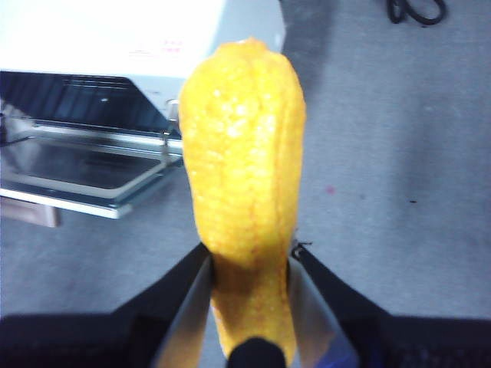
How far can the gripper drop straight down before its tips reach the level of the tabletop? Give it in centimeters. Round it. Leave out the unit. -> 27
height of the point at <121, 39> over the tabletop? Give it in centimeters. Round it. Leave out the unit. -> 21
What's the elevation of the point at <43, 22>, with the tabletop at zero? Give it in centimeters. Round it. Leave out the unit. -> 21
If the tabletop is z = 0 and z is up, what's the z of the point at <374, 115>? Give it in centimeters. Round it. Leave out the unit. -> 0
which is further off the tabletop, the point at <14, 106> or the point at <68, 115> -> point at <14, 106>
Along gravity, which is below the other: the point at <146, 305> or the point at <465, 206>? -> point at <465, 206>
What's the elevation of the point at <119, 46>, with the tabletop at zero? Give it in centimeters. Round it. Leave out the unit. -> 21
